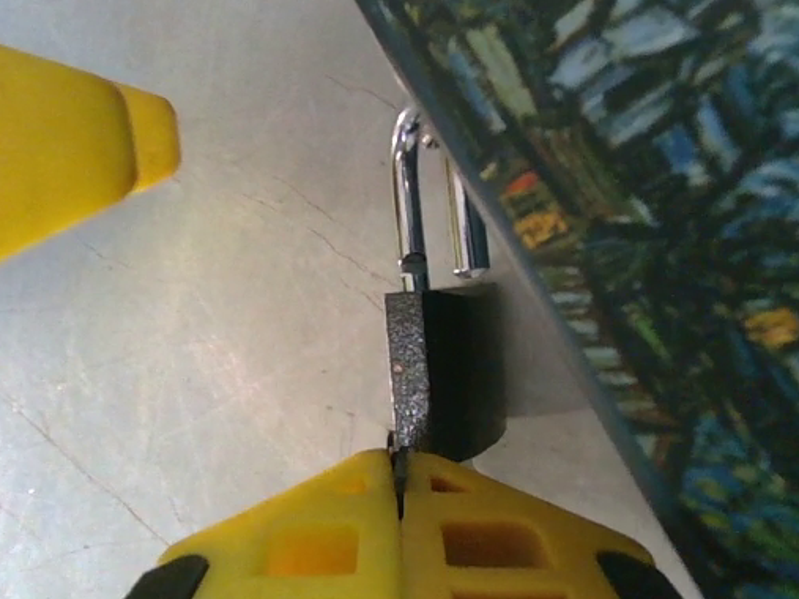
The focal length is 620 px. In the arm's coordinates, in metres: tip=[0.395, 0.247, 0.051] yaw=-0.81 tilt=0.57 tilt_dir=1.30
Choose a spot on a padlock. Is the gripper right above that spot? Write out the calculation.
Padlock: at (434, 368)
Where the gripper would land: (455, 432)
Error right in the picture ≈ 0.003 m
Error up in the picture ≈ 0.018 m
Picture right, in the arm's axes = (cos(yaw), sin(yaw)) = (cos(-0.81), sin(-0.81)) = (0.689, -0.724)
Picture up, in the arm's axes = (-sin(yaw), cos(yaw)) = (0.724, 0.689)
Move = error right × picture right + error up × picture up = 0.003 × (0.689, -0.724) + 0.018 × (0.724, 0.689) = (0.015, 0.010) m
Target = tip + move = (0.395, 0.247) + (0.015, 0.010) = (0.410, 0.257) m
Length of the move = √(0.015² + 0.010²) = 0.018 m
Lined up (within 0.02 m)? 0.018 < 0.02, so yes
